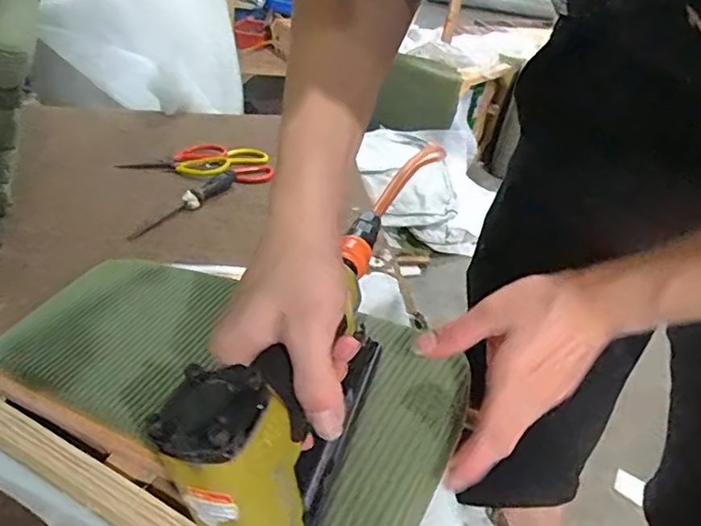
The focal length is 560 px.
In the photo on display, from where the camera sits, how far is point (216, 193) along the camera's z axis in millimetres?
935

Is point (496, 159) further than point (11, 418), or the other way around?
point (496, 159)

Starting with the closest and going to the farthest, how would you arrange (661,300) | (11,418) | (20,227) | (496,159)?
(661,300), (11,418), (20,227), (496,159)

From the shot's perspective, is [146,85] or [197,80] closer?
[146,85]

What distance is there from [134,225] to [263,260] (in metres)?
0.602

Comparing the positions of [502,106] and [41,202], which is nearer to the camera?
[41,202]

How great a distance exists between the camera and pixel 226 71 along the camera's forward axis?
1.505 metres

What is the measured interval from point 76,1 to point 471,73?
1104 millimetres

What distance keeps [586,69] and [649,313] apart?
0.196m

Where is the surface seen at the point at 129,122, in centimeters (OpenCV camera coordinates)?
(-40.8, -25.9, 100.8)

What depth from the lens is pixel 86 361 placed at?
0.439 meters

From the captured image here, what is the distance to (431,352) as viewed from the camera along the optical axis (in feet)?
1.290

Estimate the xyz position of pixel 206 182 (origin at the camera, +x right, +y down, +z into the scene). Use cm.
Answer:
(-24.7, -13.7, 94.2)

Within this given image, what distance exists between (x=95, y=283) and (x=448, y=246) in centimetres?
108.2

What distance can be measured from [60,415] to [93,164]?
1.898 ft

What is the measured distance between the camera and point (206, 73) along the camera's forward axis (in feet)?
4.502

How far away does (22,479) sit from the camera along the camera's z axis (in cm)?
40.8

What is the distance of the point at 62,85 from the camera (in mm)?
1084

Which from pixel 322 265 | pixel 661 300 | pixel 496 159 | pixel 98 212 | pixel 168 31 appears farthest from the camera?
pixel 496 159

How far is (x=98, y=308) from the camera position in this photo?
1.615 feet

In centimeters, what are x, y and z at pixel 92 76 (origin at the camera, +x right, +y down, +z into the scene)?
(-49.4, -35.8, 104.3)

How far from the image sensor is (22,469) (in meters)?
0.408

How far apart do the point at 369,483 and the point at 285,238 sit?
164mm
